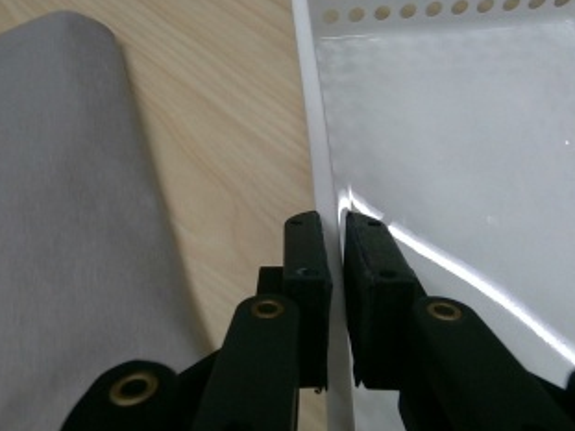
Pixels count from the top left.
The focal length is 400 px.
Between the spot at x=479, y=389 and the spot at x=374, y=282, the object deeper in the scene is the spot at x=374, y=282.
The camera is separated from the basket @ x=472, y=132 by 20.3 centimeters.
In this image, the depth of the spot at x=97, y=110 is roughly 19.7 centimeters.
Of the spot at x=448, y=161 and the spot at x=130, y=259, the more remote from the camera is the spot at x=448, y=161.
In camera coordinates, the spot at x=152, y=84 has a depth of 23.0 centimeters.
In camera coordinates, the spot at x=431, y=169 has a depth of 19.7 centimeters.
